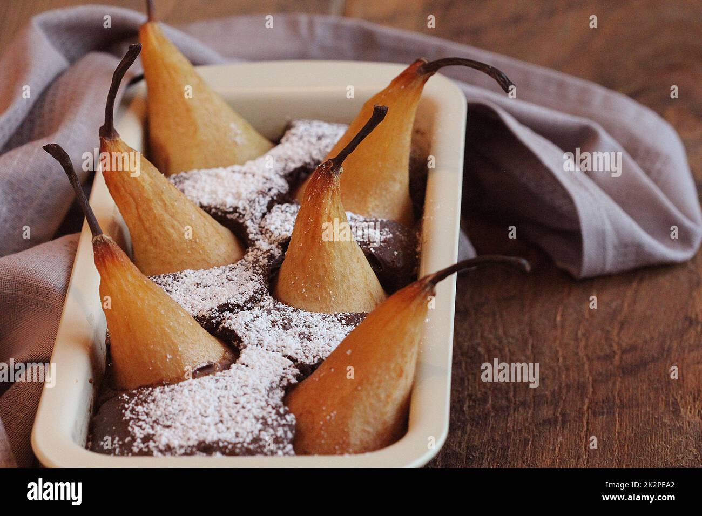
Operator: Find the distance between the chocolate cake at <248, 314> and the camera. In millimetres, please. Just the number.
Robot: 494
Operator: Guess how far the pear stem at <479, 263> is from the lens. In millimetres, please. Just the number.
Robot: 439
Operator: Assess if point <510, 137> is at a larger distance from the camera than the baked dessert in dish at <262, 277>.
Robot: Yes.
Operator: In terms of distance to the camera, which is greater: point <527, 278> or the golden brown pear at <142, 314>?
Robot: point <527, 278>
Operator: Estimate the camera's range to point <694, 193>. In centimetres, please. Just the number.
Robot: 67.0
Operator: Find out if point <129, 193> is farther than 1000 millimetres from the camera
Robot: No.
